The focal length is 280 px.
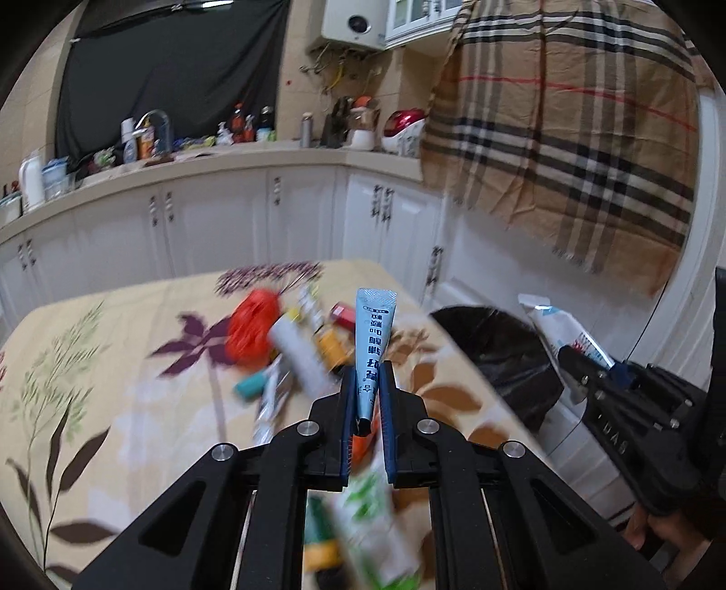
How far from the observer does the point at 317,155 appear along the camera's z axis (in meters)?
0.99

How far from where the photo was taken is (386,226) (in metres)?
0.94

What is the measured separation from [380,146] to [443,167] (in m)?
0.80

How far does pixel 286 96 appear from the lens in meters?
1.21

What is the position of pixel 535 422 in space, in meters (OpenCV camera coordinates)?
(0.267, 0.186, 0.353)

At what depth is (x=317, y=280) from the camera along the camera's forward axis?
1.320 feet

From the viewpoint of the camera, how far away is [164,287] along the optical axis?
0.35 meters

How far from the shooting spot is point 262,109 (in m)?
1.22

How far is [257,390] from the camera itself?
0.22 m

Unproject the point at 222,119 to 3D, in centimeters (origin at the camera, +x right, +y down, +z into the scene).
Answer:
(-80.3, -103.2, 113.9)

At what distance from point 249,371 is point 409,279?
71.4cm

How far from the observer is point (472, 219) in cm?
62.0

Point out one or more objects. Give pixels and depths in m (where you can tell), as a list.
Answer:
- blue sachet [373,331]: 0.133 m
- green packet [372,513]: 0.130 m
- orange-red crumpled bag [252,331]: 0.244 m
- white tube [300,359]: 0.210 m
- floral cloth [114,363]
- plaid cloth [567,136]: 0.311 m

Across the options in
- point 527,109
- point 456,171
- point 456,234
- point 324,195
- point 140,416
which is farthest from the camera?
point 324,195

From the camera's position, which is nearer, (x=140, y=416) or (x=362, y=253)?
(x=140, y=416)

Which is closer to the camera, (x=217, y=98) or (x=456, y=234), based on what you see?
(x=456, y=234)

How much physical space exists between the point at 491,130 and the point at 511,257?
0.913ft

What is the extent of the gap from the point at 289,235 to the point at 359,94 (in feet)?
3.42
